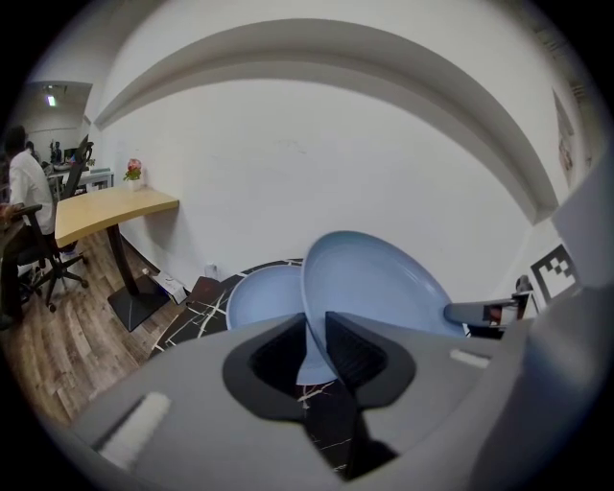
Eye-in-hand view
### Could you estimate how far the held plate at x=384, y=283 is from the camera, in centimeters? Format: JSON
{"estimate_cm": 19.0}

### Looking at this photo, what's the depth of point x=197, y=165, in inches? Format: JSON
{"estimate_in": 20.1}

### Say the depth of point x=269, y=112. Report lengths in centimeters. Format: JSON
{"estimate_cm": 40.3}

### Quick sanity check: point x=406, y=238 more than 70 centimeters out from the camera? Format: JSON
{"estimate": false}

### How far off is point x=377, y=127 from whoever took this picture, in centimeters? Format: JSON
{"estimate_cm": 37.0}

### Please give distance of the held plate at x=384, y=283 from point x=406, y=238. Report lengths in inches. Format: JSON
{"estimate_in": 15.2}

